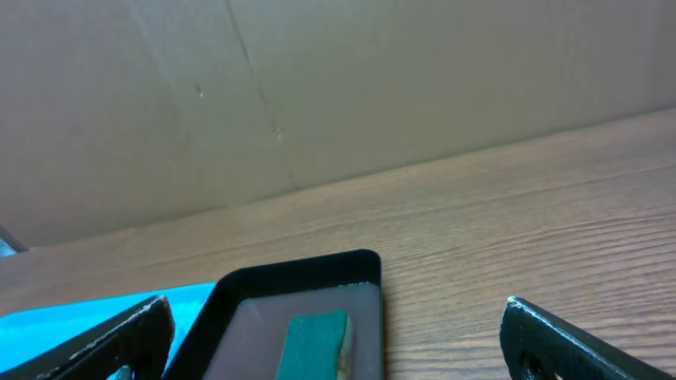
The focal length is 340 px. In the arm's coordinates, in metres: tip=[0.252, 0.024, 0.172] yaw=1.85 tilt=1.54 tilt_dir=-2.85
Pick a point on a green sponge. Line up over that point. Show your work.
Green sponge: at (318, 342)
Where the gripper would land: below the picture
Error right in the picture ≈ -0.061 m
Error up in the picture ≈ 0.131 m
Picture right, in the arm's axes = (cos(yaw), sin(yaw)) = (cos(1.85), sin(1.85)) = (-0.276, 0.961)
Picture up, in the arm's axes = (-sin(yaw), cos(yaw)) = (-0.961, -0.276)
Move = error right × picture right + error up × picture up = -0.061 × (-0.276, 0.961) + 0.131 × (-0.961, -0.276) = (-0.109, -0.095) m
New position = tip + move = (0.252, 0.024) + (-0.109, -0.095) = (0.143, -0.071) m
Distance to move = √((-0.109)² + (-0.095)²) = 0.145 m
Already lined up (within 0.02 m)? 0.145 ≥ 0.02, so no
